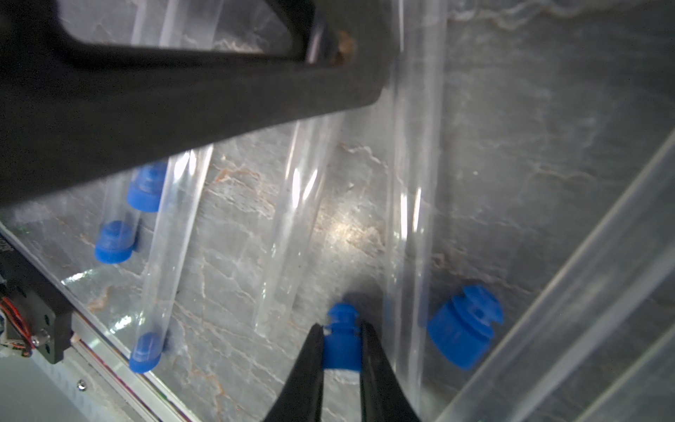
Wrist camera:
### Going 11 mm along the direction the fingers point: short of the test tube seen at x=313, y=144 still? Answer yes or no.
yes

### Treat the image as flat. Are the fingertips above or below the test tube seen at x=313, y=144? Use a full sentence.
In the image, the fingertips are below the test tube seen at x=313, y=144.

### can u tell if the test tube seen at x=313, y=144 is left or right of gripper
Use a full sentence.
In this image, the test tube seen at x=313, y=144 sits on the gripper's left.

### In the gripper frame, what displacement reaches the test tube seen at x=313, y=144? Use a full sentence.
Move 10 mm to the left, 68 mm up and 24 mm forward.

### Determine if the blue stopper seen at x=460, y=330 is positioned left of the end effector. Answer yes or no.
no

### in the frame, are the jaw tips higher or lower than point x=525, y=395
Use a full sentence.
The jaw tips are higher in the frame.

